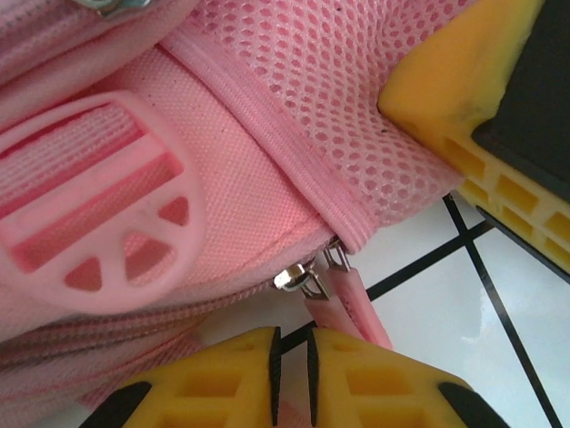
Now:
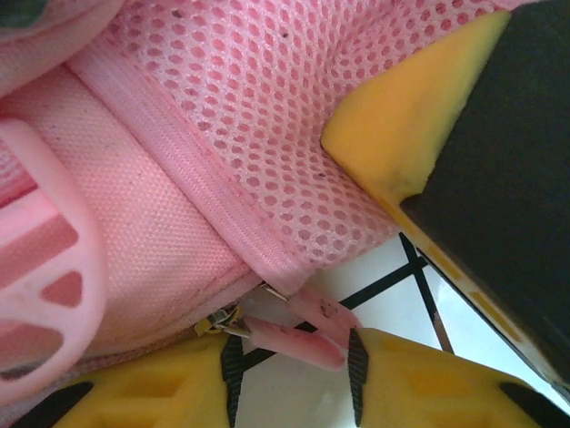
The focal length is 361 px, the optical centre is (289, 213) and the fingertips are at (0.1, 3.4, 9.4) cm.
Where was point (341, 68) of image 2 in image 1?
[391, 39]
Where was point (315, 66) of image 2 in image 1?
[366, 36]
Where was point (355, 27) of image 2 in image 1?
[400, 2]
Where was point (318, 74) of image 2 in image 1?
[370, 44]
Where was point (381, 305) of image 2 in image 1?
[432, 278]
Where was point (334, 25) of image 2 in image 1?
[381, 0]
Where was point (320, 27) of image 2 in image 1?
[369, 2]
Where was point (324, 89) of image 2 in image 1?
[376, 58]
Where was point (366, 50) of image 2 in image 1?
[414, 20]
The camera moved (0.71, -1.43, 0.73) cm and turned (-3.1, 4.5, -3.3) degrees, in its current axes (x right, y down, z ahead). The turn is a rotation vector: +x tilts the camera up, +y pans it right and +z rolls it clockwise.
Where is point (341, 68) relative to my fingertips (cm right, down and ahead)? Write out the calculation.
In image 1: (391, 39)
Lens distortion: small
Without the rotation = (391, 39) rotated by (3.1, -4.5, 3.3) degrees = (374, 24)
Disparity in y = 24 − 68 = -44 px
Pixels from centre = 24 − 213 = -189 px
Depth = (focal length × move down − pixels from centre × move ahead) ÷ disparity = (361 × (-1.43) − (-189) × 0.73) ÷ (-44) = (-516.23 − (-137.97)) ÷ (-44) = -378.26 ÷ (-44) = 8.6 cm
Right of the camera = (x − centre x) × depth ÷ focal length = (341 − 289) × 8.6 ÷ 361 = 1.2 cm
Down from the camera = (y − centre y) × depth ÷ focal length = (68 − 213) × 8.6 ÷ 361 = -3.5 cm
From the fingertips = (right, down, depth) − fingertips = (1.2, -3.5, 8.6) − (0.1, 3.4, 9.4) = (1.1, -6.9, -0.8) cm
Between the fingers? no
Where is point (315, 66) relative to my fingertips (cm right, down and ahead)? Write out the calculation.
In image 1: (366, 36)
Lens distortion: small
Without the rotation = (366, 36) rotated by (3.1, -4.5, 3.3) degrees = (349, 18)
Disparity in y = 18 − 66 = -48 px
Pixels from centre = 18 − 213 = -195 px
Depth = (focal length × move down − pixels from centre × move ahead) ÷ disparity = (361 × (-1.43) − (-195) × 0.73) ÷ (-48) = (-516.23 − (-142.35)) ÷ (-48) = -373.88 ÷ (-48) = 7.8 cm
Right of the camera = (x − centre x) × depth ÷ focal length = (315 − 289) × 7.8 ÷ 361 = 0.6 cm
Down from the camera = (y − centre y) × depth ÷ focal length = (66 − 213) × 7.8 ÷ 361 = -3.2 cm
From the fingertips = (right, down, depth) − fingertips = (0.6, -3.2, 7.8) − (0.1, 3.4, 9.4) = (0.5, -6.6, -1.6) cm
Between the fingers? no
